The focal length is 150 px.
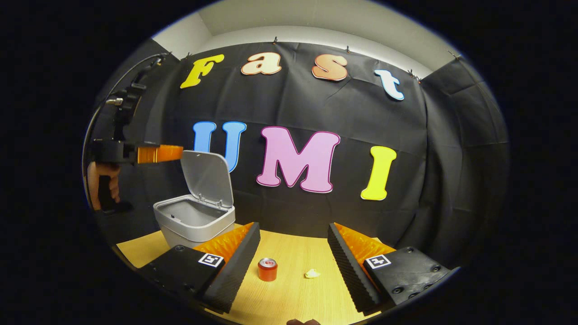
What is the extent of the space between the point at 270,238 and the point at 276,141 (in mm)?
575

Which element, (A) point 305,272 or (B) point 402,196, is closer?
(A) point 305,272

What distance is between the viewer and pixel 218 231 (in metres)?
0.315

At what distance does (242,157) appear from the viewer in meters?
0.699

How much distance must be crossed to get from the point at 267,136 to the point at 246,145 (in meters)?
0.120

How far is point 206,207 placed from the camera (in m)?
0.428

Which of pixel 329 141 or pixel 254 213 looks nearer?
pixel 329 141

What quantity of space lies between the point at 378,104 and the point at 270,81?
613 millimetres

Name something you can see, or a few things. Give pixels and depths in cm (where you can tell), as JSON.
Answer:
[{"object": "wooden table", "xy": [298, 293]}, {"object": "small crumpled paper", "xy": [312, 273], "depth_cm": 41.4}, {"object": "grey desktop bin", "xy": [189, 223]}, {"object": "red pop can", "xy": [267, 269], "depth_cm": 30.9}]

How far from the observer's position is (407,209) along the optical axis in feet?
2.133

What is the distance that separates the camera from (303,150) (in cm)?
65.6

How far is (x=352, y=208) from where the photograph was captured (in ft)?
2.223

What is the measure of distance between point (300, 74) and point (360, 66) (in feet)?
1.384

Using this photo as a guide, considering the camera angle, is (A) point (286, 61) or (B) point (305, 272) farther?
(A) point (286, 61)

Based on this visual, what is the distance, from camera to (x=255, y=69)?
0.656 metres

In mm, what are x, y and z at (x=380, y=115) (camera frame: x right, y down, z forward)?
(482, -312, 625)

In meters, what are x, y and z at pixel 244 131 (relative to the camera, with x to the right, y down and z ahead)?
(-0.238, -0.203, 0.679)

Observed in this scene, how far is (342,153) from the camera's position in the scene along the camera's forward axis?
643 mm
